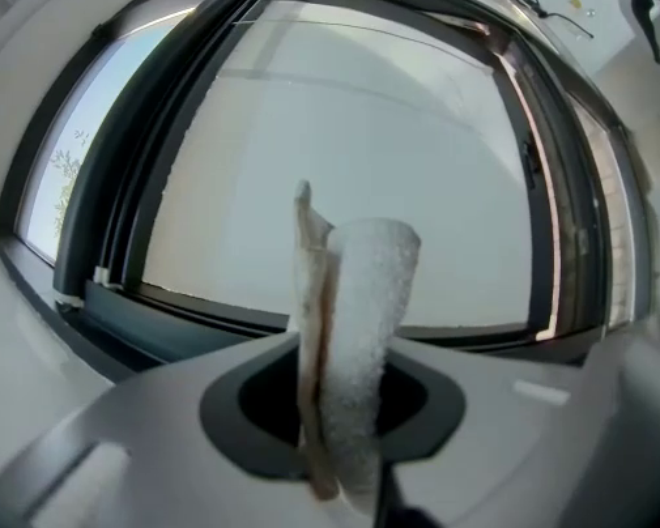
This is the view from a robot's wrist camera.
[request] Could you estimate how far pixel (267, 296) is from the camera, in centimetres? No need to be exact. Return JSON.
[reply] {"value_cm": 23}
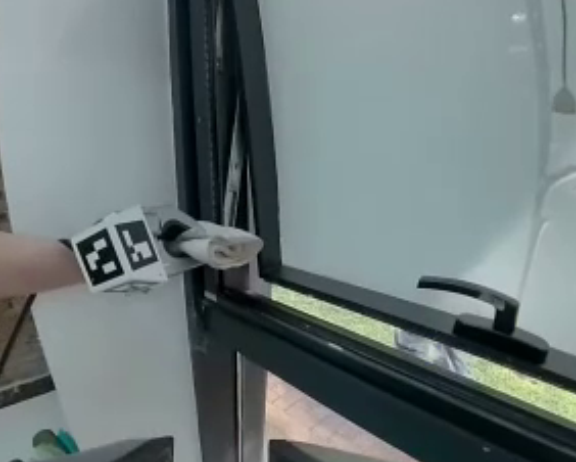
[request] Could you estimate how far pixel (305, 150) is from the camera, in centimetres? No need to be exact. Return JSON.
[reply] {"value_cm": 49}
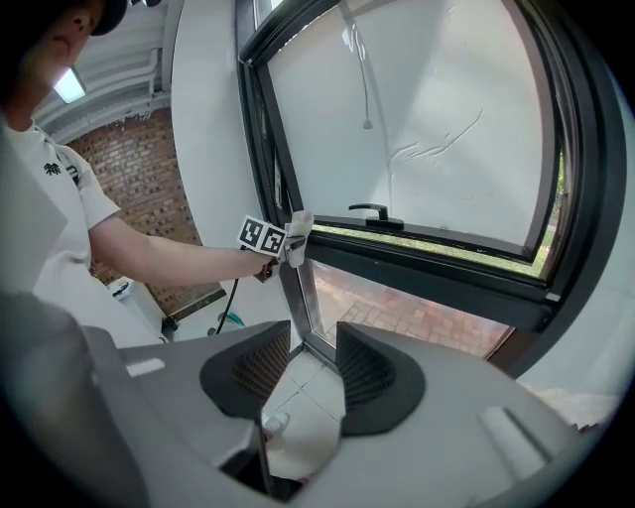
[request] Could you estimate how far pixel (202, 148) is from the camera, in centimetres? No need to be exact. Return JSON.
[reply] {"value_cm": 40}
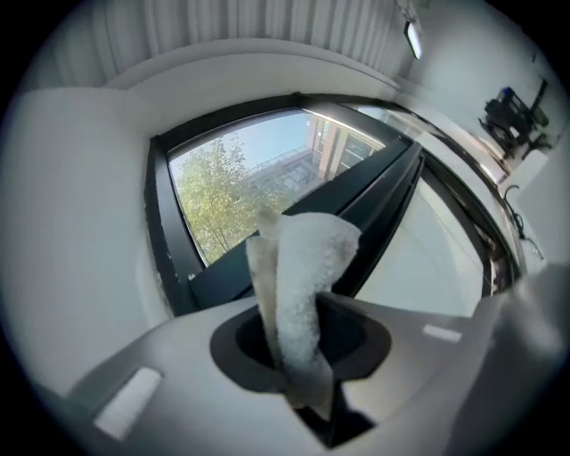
[request] Could you estimate how far pixel (359, 312) is from the camera, in centimetres? No need to be exact. Return JSON.
[reply] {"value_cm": 6}
